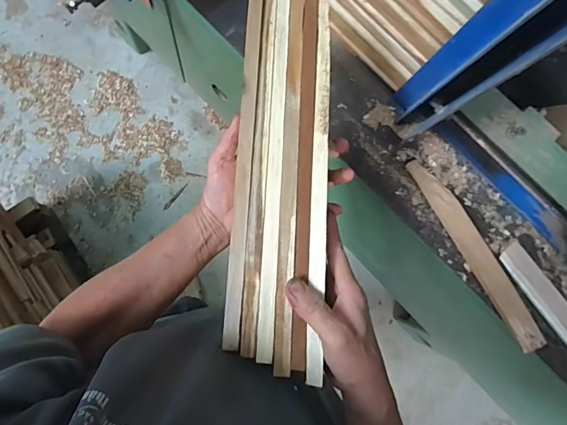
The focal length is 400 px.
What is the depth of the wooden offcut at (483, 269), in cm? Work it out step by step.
Edge pixels: (416, 160), (538, 349)
Physical size ≈ 36.9 cm
Size in the image = √((538 - 416)² + (349 - 160)²) = 225 px
Distance from the camera = focal length × physical size / size in the image = 400 × 36.9 / 225 = 65.6 cm
